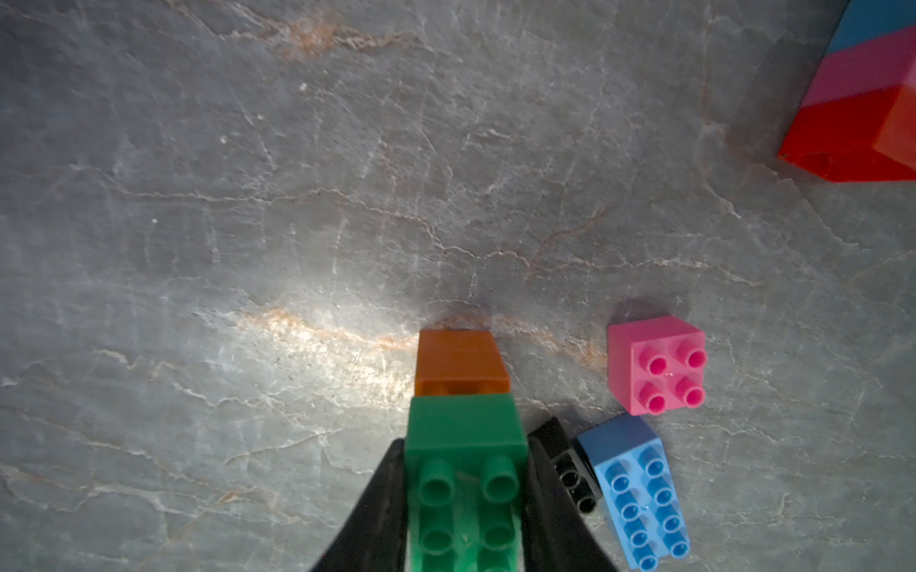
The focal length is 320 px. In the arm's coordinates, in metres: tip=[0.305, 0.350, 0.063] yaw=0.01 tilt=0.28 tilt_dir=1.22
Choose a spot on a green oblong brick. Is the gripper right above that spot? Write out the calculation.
Green oblong brick: at (465, 425)
Spot straight below the gripper: (462, 460)
Gap right in the picture ≈ 0.000 m
Gap up in the picture ≈ 0.015 m
Picture right, in the arm's axes = (cos(yaw), sin(yaw)) = (cos(0.01), sin(0.01)) = (1.000, 0.010)
Picture up, in the arm's axes = (-sin(yaw), cos(yaw)) = (-0.010, 1.000)
Move = gap right × picture right + gap up × picture up = 0.000 × (1.000, 0.010) + 0.015 × (-0.010, 1.000) = (0.000, 0.015) m
Target = tip + move = (0.305, 0.350) + (0.000, 0.015) = (0.305, 0.365) m
Distance to move = √(0.000² + 0.015²) = 0.015 m
Lined up (within 0.02 m)? 0.015 < 0.02, so yes
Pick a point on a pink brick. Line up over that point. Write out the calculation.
Pink brick: at (655, 365)
Spot straight below the gripper: (462, 460)
Gap right in the picture ≈ 0.081 m
Gap up in the picture ≈ 0.010 m
Picture right, in the arm's axes = (cos(yaw), sin(yaw)) = (cos(0.01), sin(0.01)) = (1.000, 0.010)
Picture up, in the arm's axes = (-sin(yaw), cos(yaw)) = (-0.010, 1.000)
Move = gap right × picture right + gap up × picture up = 0.081 × (1.000, 0.010) + 0.010 × (-0.010, 1.000) = (0.081, 0.011) m
Target = tip + move = (0.305, 0.350) + (0.081, 0.011) = (0.386, 0.361) m
Distance to move = √(0.081² + 0.011²) = 0.082 m
Lined up to begin with (within 0.02 m)? 0.082 ≥ 0.02, so no
